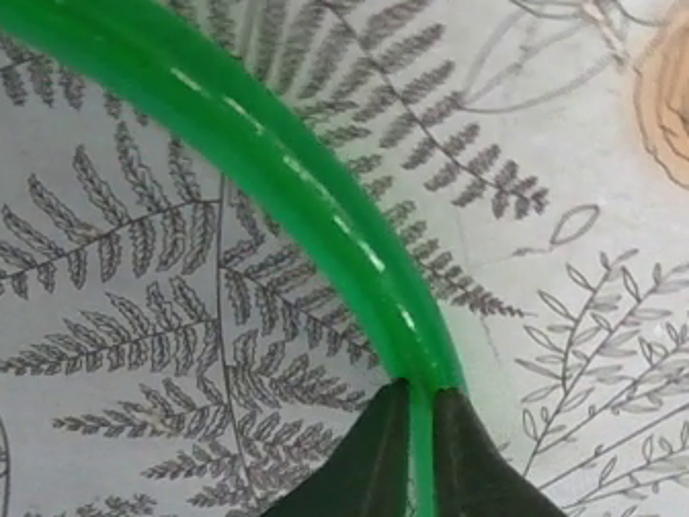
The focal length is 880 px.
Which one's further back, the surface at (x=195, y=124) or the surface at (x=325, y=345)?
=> surface at (x=325, y=345)
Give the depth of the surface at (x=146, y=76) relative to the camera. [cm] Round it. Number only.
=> 12
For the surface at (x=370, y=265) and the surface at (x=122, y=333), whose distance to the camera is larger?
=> surface at (x=122, y=333)
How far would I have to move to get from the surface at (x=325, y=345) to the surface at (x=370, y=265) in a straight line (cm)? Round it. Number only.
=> 3
